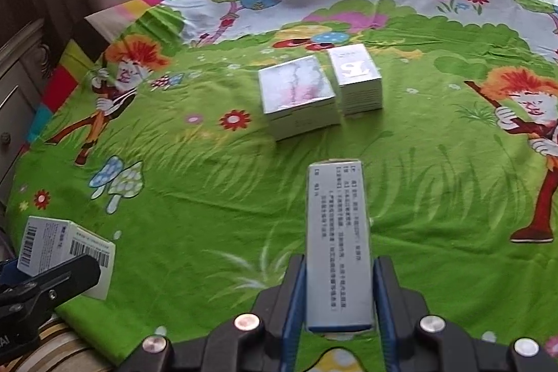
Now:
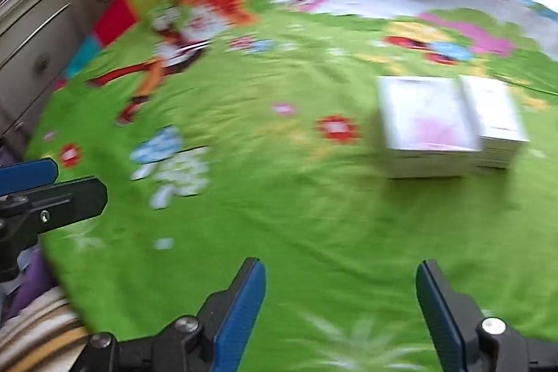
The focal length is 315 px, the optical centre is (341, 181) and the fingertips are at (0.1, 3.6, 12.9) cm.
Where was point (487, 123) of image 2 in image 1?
[346, 75]
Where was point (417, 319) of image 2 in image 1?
[305, 236]
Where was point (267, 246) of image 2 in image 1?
[189, 213]
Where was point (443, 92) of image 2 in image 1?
[307, 65]
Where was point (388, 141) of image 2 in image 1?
[263, 112]
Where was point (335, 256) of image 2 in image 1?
[238, 206]
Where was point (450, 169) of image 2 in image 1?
[324, 120]
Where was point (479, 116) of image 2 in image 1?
[339, 72]
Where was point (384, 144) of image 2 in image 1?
[263, 116]
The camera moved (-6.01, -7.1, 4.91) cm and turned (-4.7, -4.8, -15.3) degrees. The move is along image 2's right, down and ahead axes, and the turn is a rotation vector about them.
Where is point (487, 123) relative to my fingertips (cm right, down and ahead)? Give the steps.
In image 1: (346, 75)
Lens distortion: too large to triangulate
Depth by eye: about 23.2 cm
Right of the camera: about 11.7 cm
Down from the camera: about -4.7 cm
From the fingertips = (right, down, depth) - fingertips = (11.7, -4.7, 23.2) - (0.1, 3.6, 12.9) = (11.6, -8.3, 10.3) cm
Between the fingers? no
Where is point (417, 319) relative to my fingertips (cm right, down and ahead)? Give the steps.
In image 1: (305, 236)
Lens distortion: too large to triangulate
Depth by eye: about 18.3 cm
Right of the camera: about 4.8 cm
Down from the camera: about 8.8 cm
From the fingertips = (right, down, depth) - fingertips = (4.8, 8.8, 18.3) - (0.1, 3.6, 12.9) = (4.7, 5.2, 5.4) cm
Between the fingers? no
